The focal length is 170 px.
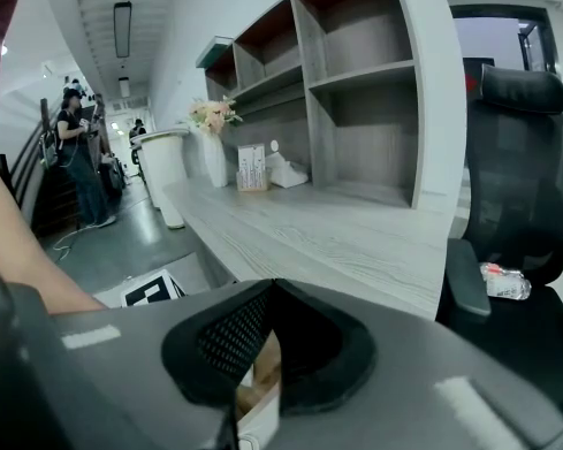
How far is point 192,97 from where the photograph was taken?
3.488 ft

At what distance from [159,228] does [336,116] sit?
152.0 centimetres

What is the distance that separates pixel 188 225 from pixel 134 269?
2.811 ft

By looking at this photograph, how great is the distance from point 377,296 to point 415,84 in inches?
17.35

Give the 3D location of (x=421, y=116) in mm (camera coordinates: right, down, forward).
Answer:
(247, -175, 217)

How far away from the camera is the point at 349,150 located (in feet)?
1.509

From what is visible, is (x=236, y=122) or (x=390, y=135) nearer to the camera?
(x=390, y=135)

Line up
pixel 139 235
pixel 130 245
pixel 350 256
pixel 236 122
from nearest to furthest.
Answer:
1. pixel 350 256
2. pixel 236 122
3. pixel 130 245
4. pixel 139 235

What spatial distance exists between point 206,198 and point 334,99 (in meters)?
0.485

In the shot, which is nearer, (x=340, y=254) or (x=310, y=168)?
(x=340, y=254)

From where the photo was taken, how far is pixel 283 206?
15.16 inches

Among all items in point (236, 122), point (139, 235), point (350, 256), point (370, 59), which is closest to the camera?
point (350, 256)

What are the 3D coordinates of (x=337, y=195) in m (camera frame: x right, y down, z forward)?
(0.137, -0.070, 0.407)

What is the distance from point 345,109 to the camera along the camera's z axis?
1.334ft

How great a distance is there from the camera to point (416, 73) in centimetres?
18.2

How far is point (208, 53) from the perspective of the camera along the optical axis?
18.07 inches

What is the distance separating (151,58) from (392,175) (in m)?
3.773

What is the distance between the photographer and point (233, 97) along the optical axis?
1.761ft

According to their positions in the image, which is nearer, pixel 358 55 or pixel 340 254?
pixel 340 254

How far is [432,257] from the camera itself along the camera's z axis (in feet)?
0.610

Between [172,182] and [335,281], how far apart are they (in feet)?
4.361

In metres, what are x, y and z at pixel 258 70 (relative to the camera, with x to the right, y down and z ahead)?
(-0.087, -0.588, 0.508)

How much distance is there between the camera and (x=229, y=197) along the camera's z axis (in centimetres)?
49.0
